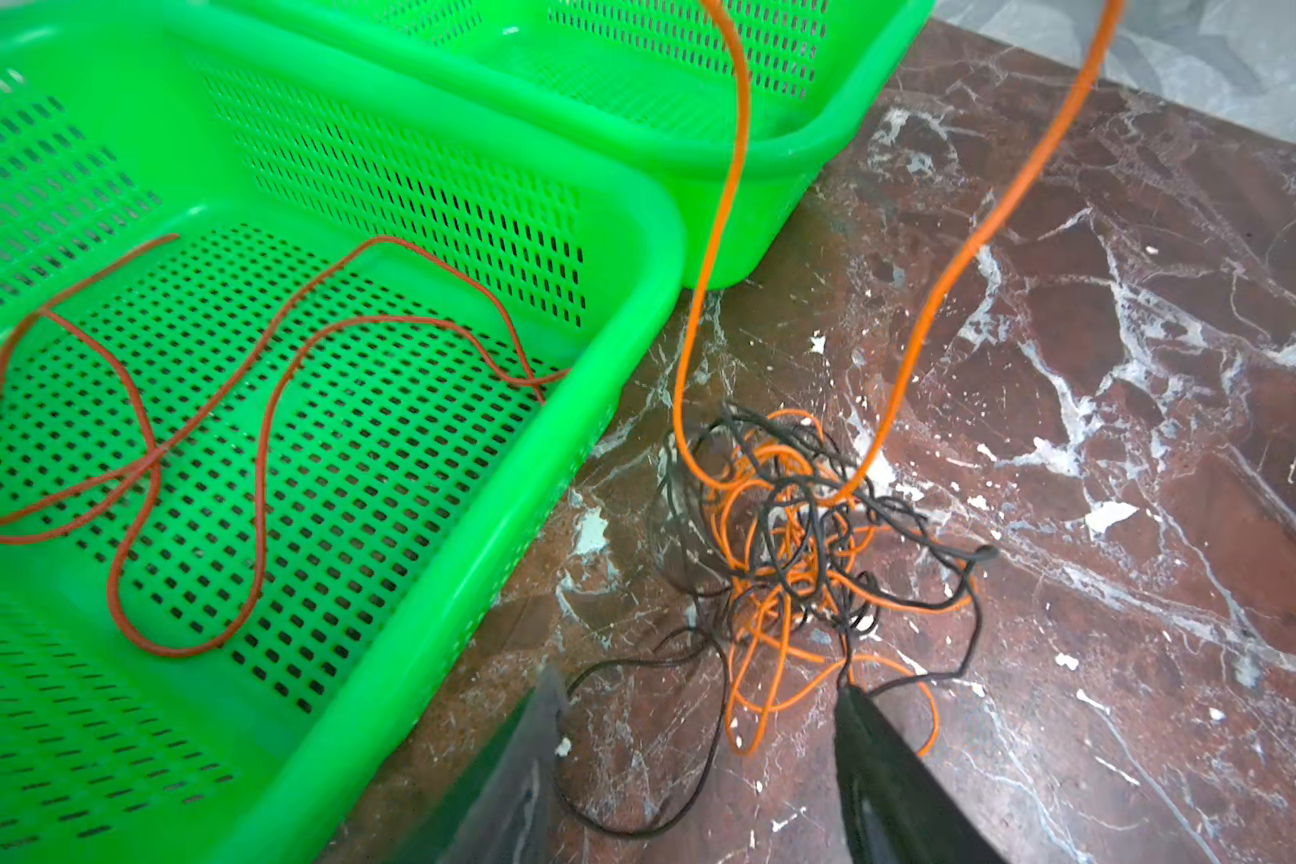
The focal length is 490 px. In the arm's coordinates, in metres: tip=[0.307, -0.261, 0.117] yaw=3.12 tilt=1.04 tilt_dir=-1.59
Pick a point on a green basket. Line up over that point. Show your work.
Green basket: at (191, 122)
Going straight down, the gripper lands at: (691, 744)
Error right in the image ≈ -0.285 m
Error up in the image ≈ 0.287 m
Image right, in the arm's axes = (cos(yaw), sin(yaw)) = (cos(3.12), sin(3.12)) = (-1.000, 0.022)
Image up, in the arm's axes = (-sin(yaw), cos(yaw)) = (-0.022, -1.000)
Move = error right · image right + error up · image up = -0.285 · (-1.000, 0.022) + 0.287 · (-0.022, -1.000) = (0.279, -0.293) m
New position = tip + move = (0.307, -0.261) + (0.279, -0.293) = (0.586, -0.554) m
Length of the move = √(0.279² + (-0.293)²) = 0.405 m
Lined up already (within 0.02 m)? 0.405 ≥ 0.02, so no
